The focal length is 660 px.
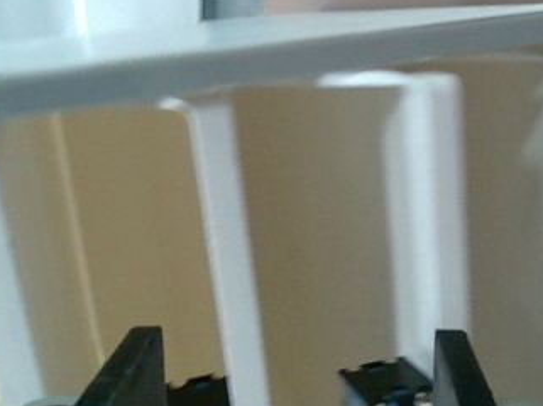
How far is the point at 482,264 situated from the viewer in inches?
11.67

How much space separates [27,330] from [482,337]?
0.20m

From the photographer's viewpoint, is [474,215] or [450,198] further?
[474,215]

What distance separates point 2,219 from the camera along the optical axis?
0.19 meters

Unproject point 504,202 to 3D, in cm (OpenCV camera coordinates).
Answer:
(9.9, 0.0, 27.1)

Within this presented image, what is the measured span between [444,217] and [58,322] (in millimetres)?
149

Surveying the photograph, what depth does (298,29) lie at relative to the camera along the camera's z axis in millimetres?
233

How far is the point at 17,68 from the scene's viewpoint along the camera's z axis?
190 millimetres

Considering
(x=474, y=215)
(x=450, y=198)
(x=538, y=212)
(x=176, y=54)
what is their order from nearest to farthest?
(x=176, y=54), (x=450, y=198), (x=538, y=212), (x=474, y=215)

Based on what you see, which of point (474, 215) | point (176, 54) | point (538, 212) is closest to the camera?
point (176, 54)

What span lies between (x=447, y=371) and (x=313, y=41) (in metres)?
0.10

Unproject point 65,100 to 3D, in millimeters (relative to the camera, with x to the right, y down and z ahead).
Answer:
(-56, -28, 181)

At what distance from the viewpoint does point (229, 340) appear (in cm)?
22.7

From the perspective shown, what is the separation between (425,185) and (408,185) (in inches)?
0.64

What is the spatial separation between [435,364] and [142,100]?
105 mm

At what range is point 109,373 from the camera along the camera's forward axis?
5.59 inches

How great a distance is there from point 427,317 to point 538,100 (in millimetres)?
92

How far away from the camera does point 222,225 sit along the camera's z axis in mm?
212

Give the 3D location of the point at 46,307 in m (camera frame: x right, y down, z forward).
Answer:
(-0.075, 0.034, 0.233)

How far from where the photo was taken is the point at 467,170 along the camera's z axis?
0.959 ft

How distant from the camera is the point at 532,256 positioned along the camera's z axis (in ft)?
0.88
